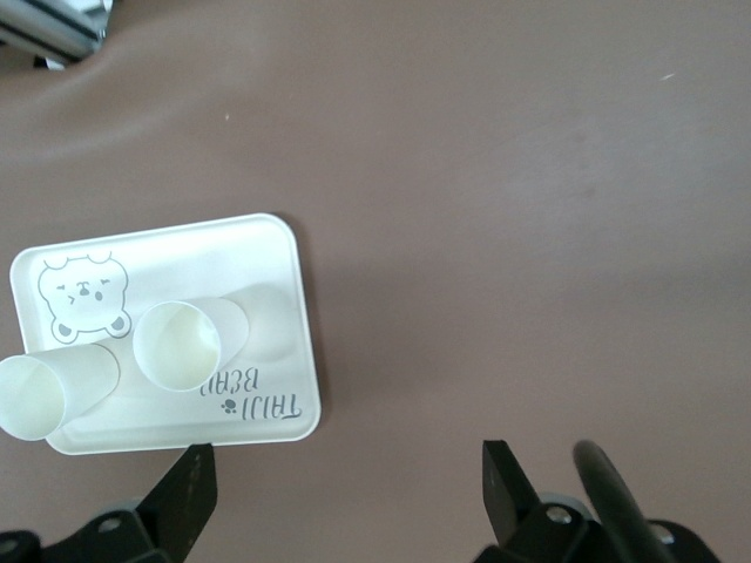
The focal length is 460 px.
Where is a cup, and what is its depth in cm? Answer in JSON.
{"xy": [185, 339], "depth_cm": 43.4}
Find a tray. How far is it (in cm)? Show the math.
Position in the image: (82, 292)
Endpoints: (148, 231), (181, 447)
Apparent size = √((181 - 148)² + (447 - 231)²) = 219 px
Real size ≈ 22.3 cm
Distance = focal length · real size / apparent size = 460 · 22.3 / 219 = 46.8 cm
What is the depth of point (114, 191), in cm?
44.8
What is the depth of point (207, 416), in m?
0.46
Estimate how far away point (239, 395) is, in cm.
45.2
